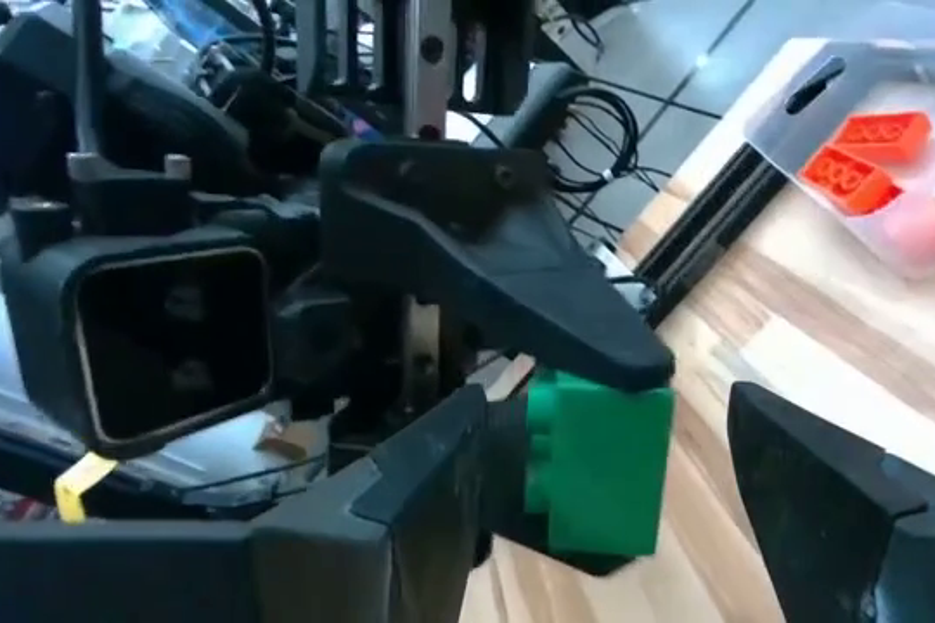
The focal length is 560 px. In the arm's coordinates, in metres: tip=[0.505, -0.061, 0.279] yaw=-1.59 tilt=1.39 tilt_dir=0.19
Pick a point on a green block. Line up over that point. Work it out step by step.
Green block: pixel (601, 426)
Going straight down, the gripper lands at: (604, 411)
Error right in the picture ≈ 0.006 m
Error up in the picture ≈ -0.014 m
Picture right, in the arm's axes = (cos(yaw), sin(yaw)) = (cos(-1.59), sin(-1.59)) = (-0.019, -1.000)
Picture up, in the arm's axes = (-sin(yaw), cos(yaw)) = (1.000, -0.019)
Move = error right × picture right + error up × picture up = 0.006 × (-0.019, -1.000) + (-0.014) × (1.000, -0.019) = (-0.014, -0.006) m
Target = tip + move = (0.505, -0.061) + (-0.014, -0.006) = (0.491, -0.067) m
Length of the move = √((-0.014)² + (-0.006)²) = 0.015 m
Already lined up (within 0.02 m)? 0.015 < 0.02, so yes
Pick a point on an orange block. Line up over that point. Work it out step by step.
Orange block: pixel (851, 180)
Going straight down, the gripper lands at: (604, 411)
Error right in the picture ≈ 0.080 m
Error up in the picture ≈ 0.314 m
Picture right, in the arm's axes = (cos(yaw), sin(yaw)) = (cos(-1.59), sin(-1.59)) = (-0.019, -1.000)
Picture up, in the arm's axes = (-sin(yaw), cos(yaw)) = (1.000, -0.019)
Move = error right × picture right + error up × picture up = 0.080 × (-0.019, -1.000) + 0.314 × (1.000, -0.019) = (0.312, -0.086) m
Target = tip + move = (0.505, -0.061) + (0.312, -0.086) = (0.817, -0.147) m
Length of the move = √(0.312² + (-0.086)²) = 0.324 m
Already lined up (within 0.02 m)? 0.324 ≥ 0.02, so no
